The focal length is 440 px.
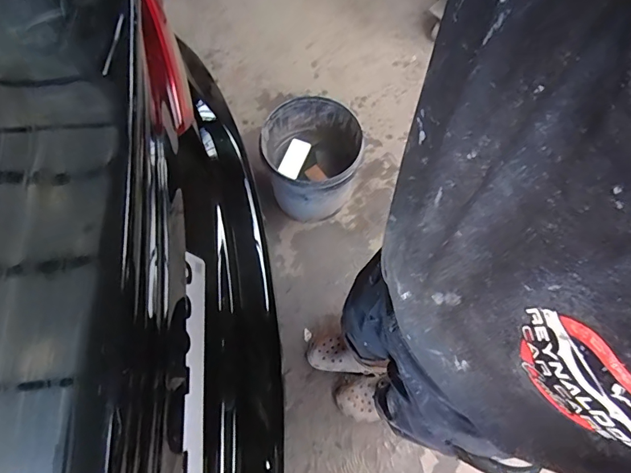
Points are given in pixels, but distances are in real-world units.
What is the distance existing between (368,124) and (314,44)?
433mm

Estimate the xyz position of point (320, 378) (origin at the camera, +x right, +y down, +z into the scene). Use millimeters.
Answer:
(14, 424, 1317)

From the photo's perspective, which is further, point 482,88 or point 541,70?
point 482,88

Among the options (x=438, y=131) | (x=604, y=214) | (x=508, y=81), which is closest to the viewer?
(x=604, y=214)

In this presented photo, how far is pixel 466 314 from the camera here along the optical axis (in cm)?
30.4

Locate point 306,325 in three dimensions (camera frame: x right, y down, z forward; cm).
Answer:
(-2.9, 27.5, 136.8)

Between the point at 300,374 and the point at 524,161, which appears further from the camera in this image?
the point at 300,374

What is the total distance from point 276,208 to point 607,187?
130.0cm

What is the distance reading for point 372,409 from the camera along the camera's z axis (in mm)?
1245

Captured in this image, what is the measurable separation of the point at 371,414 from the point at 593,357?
113.4 cm

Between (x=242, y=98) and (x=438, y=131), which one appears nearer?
(x=438, y=131)

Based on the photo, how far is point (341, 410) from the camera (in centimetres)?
124.8

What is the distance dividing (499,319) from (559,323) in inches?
1.83

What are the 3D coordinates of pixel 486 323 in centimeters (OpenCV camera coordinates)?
(11.2, 5.7, 29.0)

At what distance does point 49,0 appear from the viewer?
11.02 inches

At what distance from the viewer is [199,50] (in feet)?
5.745

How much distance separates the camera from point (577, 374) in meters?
0.229

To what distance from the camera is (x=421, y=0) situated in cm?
186.2

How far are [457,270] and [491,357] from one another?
63 millimetres

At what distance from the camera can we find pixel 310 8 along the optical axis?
1864mm

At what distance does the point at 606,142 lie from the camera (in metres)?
0.192

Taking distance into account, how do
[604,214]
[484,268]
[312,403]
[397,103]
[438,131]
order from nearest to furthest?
[604,214] < [484,268] < [438,131] < [312,403] < [397,103]

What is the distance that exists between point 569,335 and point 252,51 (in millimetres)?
1779
